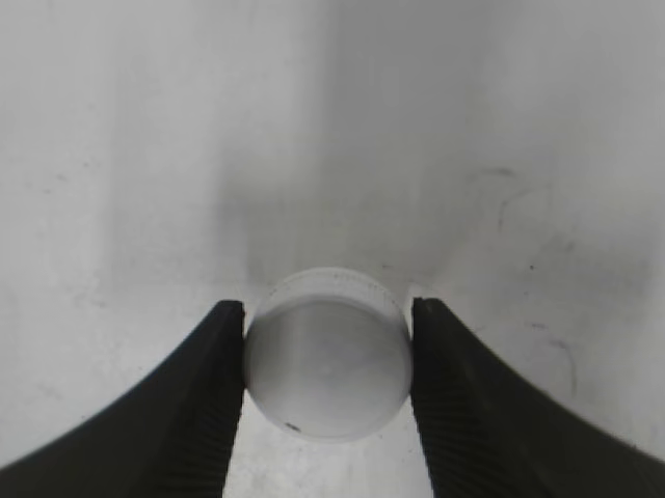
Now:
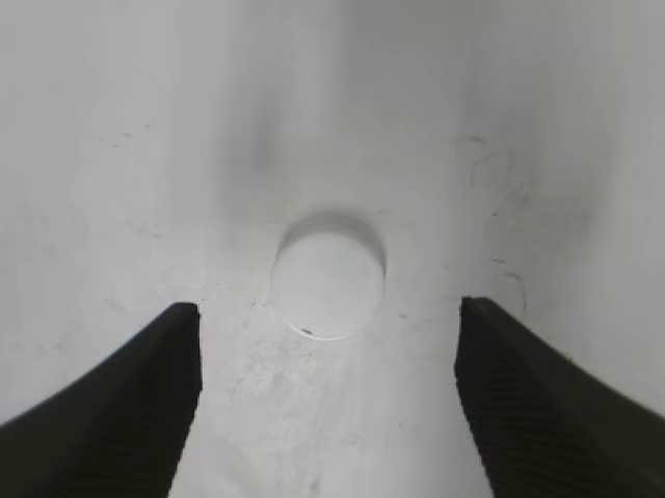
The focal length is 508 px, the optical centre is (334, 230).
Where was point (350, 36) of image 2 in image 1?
[337, 45]
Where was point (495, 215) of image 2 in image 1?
[532, 267]
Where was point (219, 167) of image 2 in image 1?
[175, 216]
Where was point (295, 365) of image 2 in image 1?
[281, 463]
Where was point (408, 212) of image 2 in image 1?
[420, 266]
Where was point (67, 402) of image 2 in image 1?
on the gripper
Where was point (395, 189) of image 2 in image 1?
[401, 237]
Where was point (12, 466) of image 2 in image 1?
on the gripper
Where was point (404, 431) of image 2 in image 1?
out of view
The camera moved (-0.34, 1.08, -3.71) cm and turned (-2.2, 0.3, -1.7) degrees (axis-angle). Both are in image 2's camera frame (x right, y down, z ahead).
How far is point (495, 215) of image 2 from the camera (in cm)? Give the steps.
Match in image 1: (532, 267)
Lens distortion: small
Without the rotation = (532, 267) rotated by (2.2, -0.3, 1.7) degrees = (528, 253)
Disparity in y = 253 - 215 = 38 px
Pixels from centre = 253 - 230 = 23 px
Depth = (focal length · move down - pixels from centre · move ahead) / disparity = (508 · 1.08 - 23 · (-3.71)) / 38 = (548.64 - (-85.33)) / 38 = 633.97 / 38 = 16.7 cm
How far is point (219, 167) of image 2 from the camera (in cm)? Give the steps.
Match in image 1: (175, 216)
Lens distortion: small
Without the rotation = (175, 216) rotated by (2.2, -0.3, 1.7) degrees = (173, 192)
Disparity in x = 173 - 219 = -46 px
Pixels from centre = 173 - 334 = -161 px
Depth = (focal length · move right - pixels from centre · move ahead) / disparity = (508 · (-0.34) - (-161) · (-3.71)) / (-46) = (-172.72 - 597.31) / (-46) = -770.03 / (-46) = 16.7 cm
